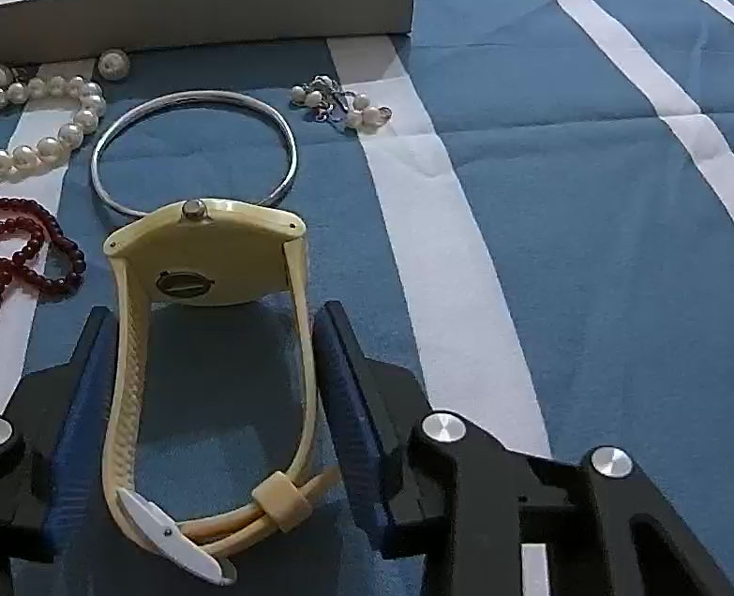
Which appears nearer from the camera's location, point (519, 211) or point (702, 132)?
point (519, 211)

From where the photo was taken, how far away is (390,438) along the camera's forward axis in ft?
0.271

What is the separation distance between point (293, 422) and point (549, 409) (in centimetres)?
6.3

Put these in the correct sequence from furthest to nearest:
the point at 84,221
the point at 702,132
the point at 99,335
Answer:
the point at 702,132 → the point at 84,221 → the point at 99,335

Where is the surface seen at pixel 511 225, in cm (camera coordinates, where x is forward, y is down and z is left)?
(17.3, -2.0, -4.5)

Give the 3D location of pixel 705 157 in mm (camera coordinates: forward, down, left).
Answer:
(199, -45, -139)

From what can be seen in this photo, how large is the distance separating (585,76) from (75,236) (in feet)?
0.691

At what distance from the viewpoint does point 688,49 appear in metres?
0.251

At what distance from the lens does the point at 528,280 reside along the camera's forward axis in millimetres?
162

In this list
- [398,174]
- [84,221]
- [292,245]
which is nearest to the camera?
[292,245]

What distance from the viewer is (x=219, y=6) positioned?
20.6 cm

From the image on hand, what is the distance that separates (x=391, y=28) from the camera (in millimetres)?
230

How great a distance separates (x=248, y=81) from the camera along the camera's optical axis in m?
0.210

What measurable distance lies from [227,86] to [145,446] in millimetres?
143

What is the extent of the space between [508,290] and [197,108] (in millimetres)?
129

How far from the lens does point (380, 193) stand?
178 mm

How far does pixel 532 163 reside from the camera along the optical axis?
0.625 feet

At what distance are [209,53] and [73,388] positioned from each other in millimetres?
181

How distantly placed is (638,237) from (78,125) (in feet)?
0.642

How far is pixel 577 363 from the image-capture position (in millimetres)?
147

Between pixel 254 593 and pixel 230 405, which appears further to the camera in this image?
pixel 230 405

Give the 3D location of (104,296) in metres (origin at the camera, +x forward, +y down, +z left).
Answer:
(0.148, 0.001, 0.071)

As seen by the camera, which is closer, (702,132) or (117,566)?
(117,566)
